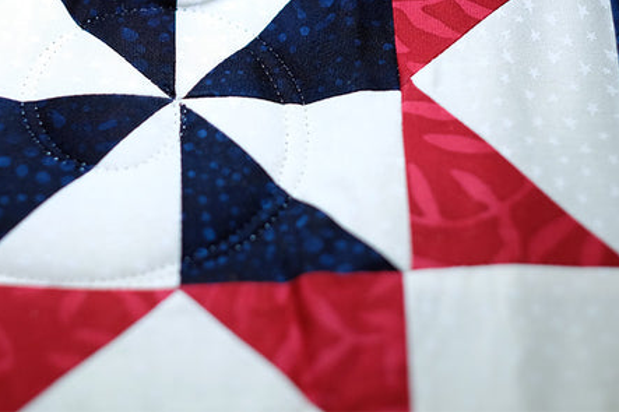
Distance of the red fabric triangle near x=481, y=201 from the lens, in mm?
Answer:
It's 316 mm away.
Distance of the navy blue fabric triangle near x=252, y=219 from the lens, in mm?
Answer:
It's 316 mm away.
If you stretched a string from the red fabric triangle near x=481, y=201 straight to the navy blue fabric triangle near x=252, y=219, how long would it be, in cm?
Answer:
About 4.8 cm apart.
